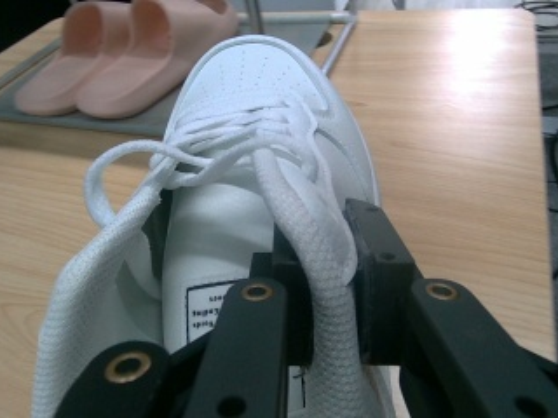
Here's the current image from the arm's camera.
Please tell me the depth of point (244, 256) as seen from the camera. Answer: It's roughly 11.2 cm from the lens.
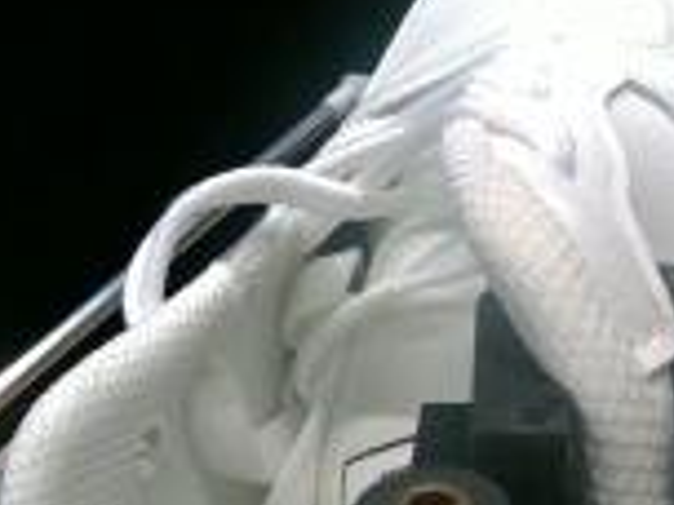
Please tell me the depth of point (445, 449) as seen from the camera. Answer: It's roughly 8.5 cm from the lens.
